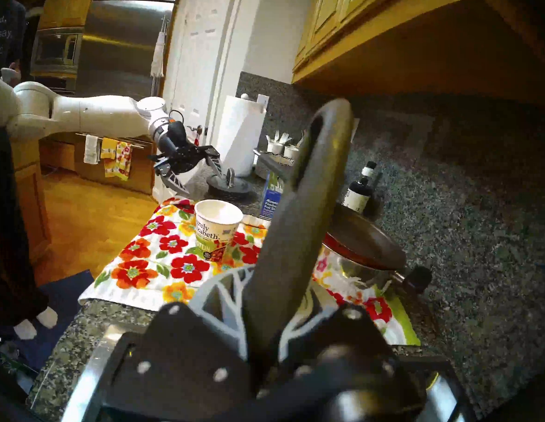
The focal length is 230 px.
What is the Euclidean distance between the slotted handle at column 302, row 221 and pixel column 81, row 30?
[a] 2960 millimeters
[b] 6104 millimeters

a

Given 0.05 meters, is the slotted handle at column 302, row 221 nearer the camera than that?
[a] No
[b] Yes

a

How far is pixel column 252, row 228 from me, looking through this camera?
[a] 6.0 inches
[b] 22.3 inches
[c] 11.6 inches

b

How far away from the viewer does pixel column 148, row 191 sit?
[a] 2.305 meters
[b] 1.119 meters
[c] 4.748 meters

a

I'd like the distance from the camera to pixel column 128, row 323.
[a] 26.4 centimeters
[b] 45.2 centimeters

a

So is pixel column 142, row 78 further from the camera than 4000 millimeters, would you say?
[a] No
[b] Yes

a

